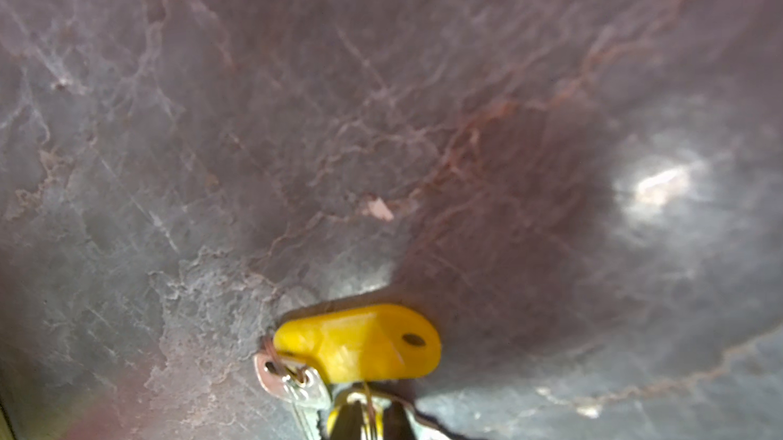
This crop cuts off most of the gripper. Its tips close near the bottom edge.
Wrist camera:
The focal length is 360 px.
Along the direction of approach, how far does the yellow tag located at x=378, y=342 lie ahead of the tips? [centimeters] 0.5
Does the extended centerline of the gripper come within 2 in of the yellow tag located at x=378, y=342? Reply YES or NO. YES.
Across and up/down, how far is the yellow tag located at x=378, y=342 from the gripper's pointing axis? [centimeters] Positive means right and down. (0.2, -2.2)
